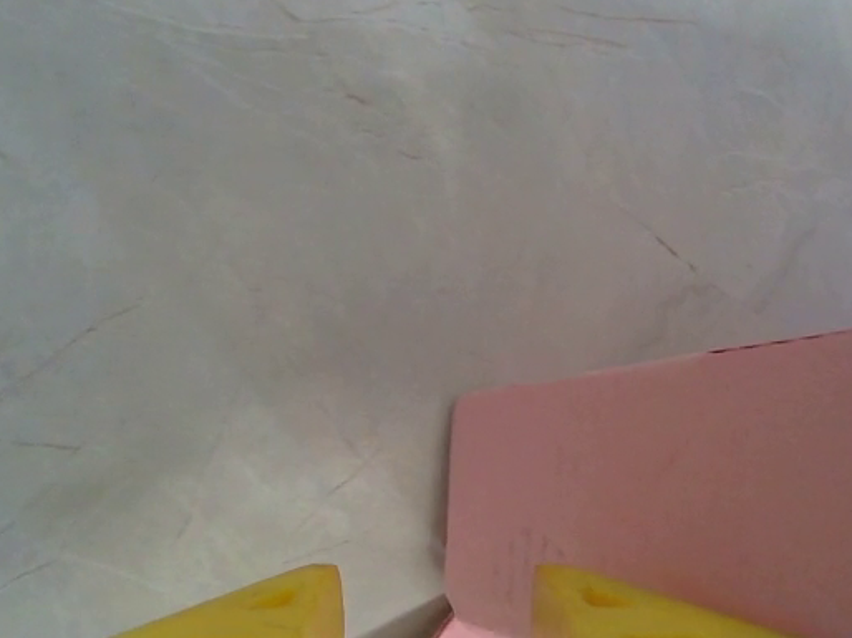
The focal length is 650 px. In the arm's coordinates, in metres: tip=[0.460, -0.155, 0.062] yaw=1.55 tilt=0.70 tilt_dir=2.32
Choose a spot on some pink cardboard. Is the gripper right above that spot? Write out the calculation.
Pink cardboard: pixel (781, 484)
Spot straight below the gripper: (331, 538)
Gap right in the image ≈ 0.024 m
Gap up in the image ≈ 0.019 m
Image right, in the arm's axes = (cos(yaw), sin(yaw)) = (cos(1.55), sin(1.55)) = (0.021, 1.000)
Image up, in the arm's axes = (-sin(yaw), cos(yaw)) = (-1.000, 0.021)
Move = gap right × image right + gap up × image up = 0.024 × (0.021, 1.000) + 0.019 × (-1.000, 0.021) = (-0.018, 0.024) m
New position = tip + move = (0.460, -0.155) + (-0.018, 0.024) = (0.442, -0.131) m
Distance to move = √((-0.018)² + 0.024²) = 0.030 m
Lined up (within 0.02 m)? 0.030 ≥ 0.02, so no
